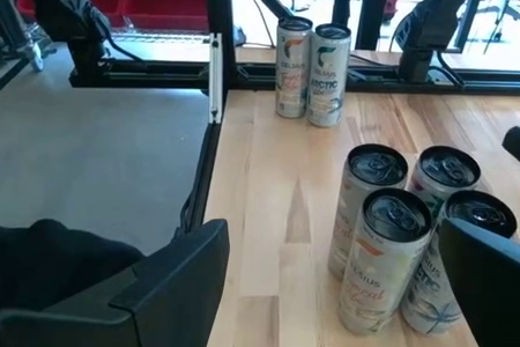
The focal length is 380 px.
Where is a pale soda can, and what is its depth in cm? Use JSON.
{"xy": [295, 26], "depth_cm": 55.5}
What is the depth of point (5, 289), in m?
0.46
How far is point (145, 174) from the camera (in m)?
1.71
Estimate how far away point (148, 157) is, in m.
1.79
